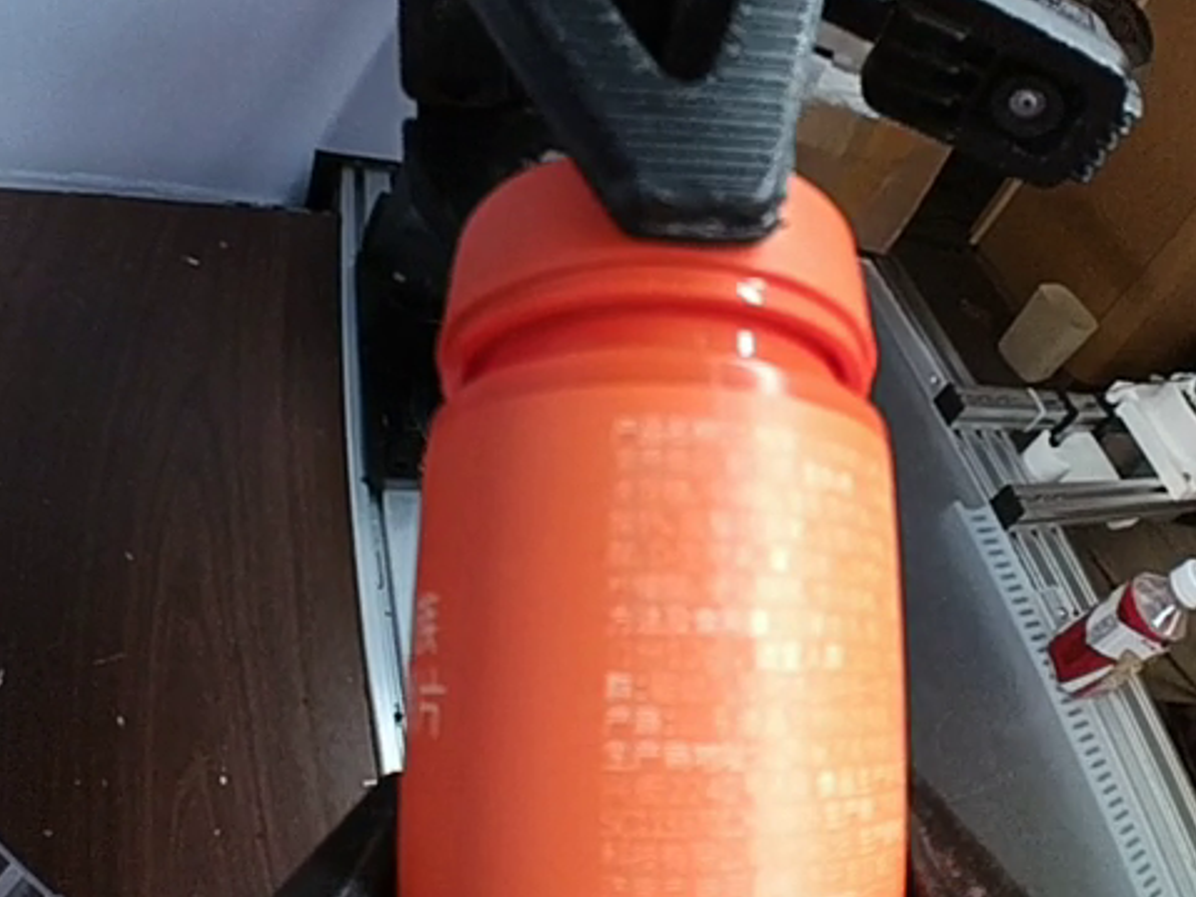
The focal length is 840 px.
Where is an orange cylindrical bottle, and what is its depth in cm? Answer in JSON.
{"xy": [657, 683], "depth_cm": 6.1}
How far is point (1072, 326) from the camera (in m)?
2.280
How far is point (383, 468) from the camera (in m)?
0.457
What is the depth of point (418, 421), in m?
0.486
